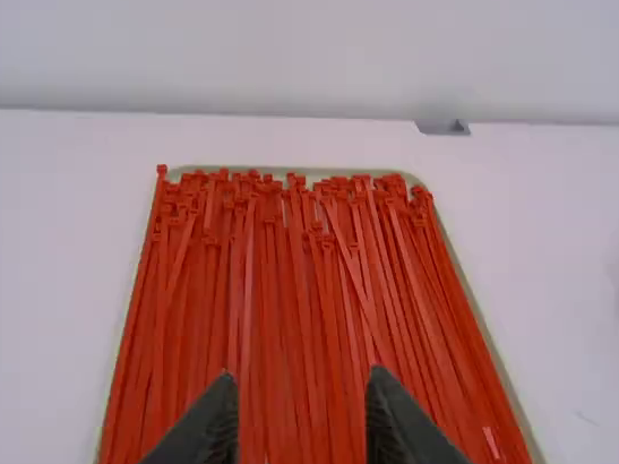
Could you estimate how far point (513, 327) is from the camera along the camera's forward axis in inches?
13.64

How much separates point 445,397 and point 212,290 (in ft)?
0.59

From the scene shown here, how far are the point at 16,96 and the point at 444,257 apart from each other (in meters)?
0.50

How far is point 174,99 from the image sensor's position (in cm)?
52.4

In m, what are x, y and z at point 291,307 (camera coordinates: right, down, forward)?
(-0.014, 0.056, 0.330)

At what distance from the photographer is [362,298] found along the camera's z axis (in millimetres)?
337

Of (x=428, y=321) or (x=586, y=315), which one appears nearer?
(x=428, y=321)

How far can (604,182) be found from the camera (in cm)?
50.3

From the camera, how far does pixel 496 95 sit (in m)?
0.57

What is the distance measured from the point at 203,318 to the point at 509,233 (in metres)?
0.29

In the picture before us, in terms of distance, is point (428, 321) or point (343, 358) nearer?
point (343, 358)

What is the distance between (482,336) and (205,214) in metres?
0.24

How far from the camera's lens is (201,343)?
0.30 metres

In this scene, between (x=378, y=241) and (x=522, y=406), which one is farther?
(x=378, y=241)

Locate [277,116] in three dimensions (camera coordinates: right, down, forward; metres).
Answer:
(-0.040, -0.145, 0.554)

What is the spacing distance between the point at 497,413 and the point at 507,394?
0.02 metres

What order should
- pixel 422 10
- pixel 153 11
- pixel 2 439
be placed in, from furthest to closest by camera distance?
pixel 422 10
pixel 153 11
pixel 2 439

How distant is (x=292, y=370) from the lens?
0.965 ft

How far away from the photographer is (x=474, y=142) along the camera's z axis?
0.54 meters

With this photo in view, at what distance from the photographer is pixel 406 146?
0.52 m

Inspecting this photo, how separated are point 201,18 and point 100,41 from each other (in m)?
0.11

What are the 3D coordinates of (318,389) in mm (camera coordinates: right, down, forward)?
(6, 103, 288)

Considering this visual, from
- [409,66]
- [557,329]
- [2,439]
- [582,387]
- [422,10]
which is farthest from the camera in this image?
[409,66]
